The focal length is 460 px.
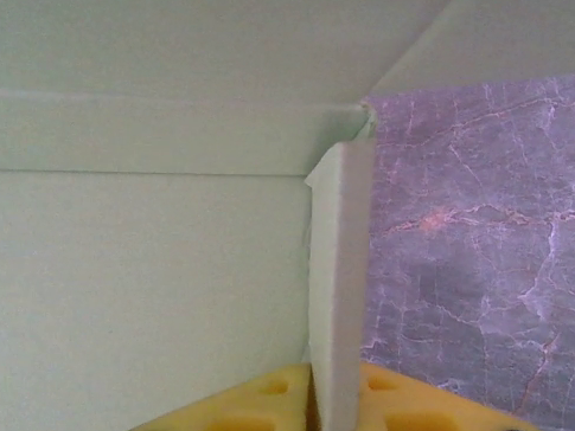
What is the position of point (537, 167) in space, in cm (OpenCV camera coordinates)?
(12.6, -2.4, 22.2)

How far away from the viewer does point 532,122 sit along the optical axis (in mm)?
230

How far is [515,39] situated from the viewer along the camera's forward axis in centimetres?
5.6

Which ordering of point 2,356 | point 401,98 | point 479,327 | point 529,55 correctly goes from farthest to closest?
point 401,98 > point 479,327 > point 2,356 > point 529,55

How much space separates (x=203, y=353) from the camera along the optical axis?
4.03 inches

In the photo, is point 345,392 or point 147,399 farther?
point 147,399

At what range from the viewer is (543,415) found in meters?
0.192

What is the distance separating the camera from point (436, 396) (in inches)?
2.90

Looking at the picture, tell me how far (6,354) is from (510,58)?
107mm

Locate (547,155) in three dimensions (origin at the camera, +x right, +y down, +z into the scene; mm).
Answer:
(130, -30, 221)

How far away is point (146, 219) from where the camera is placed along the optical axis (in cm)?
10.5

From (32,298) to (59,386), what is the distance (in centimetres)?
1.9

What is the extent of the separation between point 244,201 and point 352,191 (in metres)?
0.046

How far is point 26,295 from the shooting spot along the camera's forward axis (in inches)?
3.97

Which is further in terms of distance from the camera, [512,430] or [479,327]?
[479,327]

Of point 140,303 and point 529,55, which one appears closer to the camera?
point 529,55

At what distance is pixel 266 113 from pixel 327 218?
0.065 ft

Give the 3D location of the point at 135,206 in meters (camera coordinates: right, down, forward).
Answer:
(-0.033, -0.002, 0.104)

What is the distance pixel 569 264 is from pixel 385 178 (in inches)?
4.44

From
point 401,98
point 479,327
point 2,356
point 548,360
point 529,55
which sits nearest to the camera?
point 529,55

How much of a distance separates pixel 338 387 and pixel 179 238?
0.053m

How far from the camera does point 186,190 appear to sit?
0.346ft

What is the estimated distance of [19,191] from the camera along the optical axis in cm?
10.2
